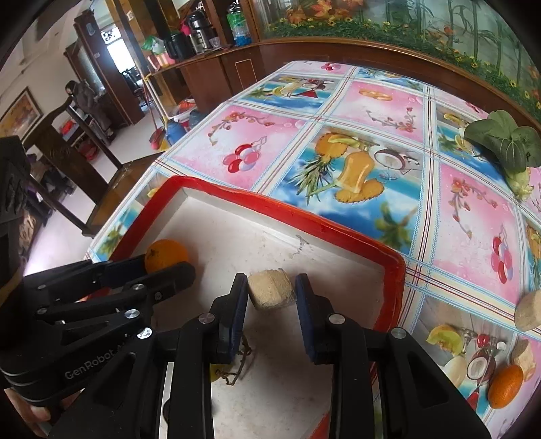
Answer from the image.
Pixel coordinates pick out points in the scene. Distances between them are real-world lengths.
how far is it point (153, 110) to point (229, 337)
Round it. 233 centimeters
how far is it point (293, 191) to point (136, 211)
Round it. 17 centimeters
how far is it point (268, 71) to point (304, 220)
Round it. 128 centimeters
which one is more distant point (371, 107) or point (304, 220) point (371, 107)
